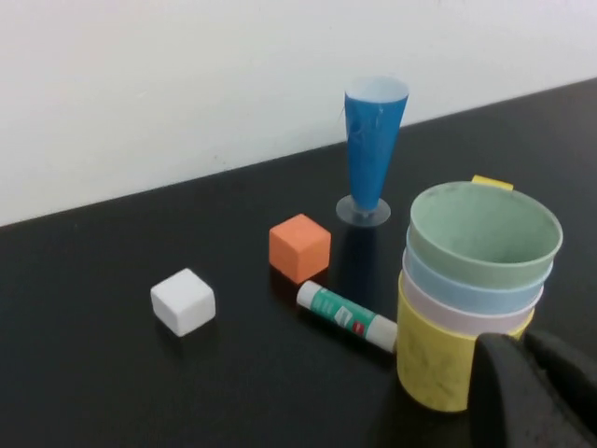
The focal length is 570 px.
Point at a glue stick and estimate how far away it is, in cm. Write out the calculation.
Pixel: (347, 316)
Opposite edges: (342, 327), (354, 303)
Size in the image = √((354 − 342)² + (327 − 303)²) = 27 px
True size ≈ 2.0 cm
Depth = focal length × true size ÷ size in the image = 570 × 2.0 ÷ 27 = 42.2 cm
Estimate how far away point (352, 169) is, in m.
0.521
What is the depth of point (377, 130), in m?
0.475
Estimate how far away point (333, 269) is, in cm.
48.5
